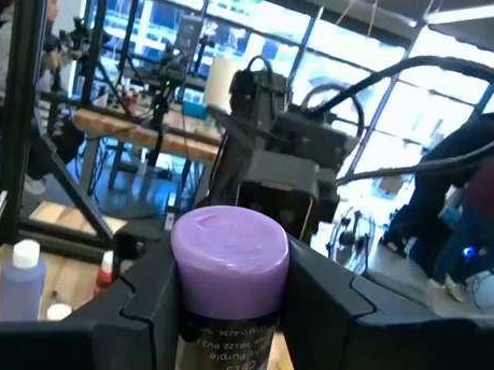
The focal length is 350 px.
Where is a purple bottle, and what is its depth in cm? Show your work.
Location: (229, 242)
Endpoints: (183, 296), (281, 296)
Span in pixels = 281 − 183 = 98 px
Real span ≈ 2.4 cm
Distance = focal length × real span / span in pixels = 350 × 2.4 / 98 = 8.6 cm
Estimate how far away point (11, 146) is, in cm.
57.1
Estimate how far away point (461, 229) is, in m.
3.014
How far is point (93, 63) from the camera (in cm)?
169.0
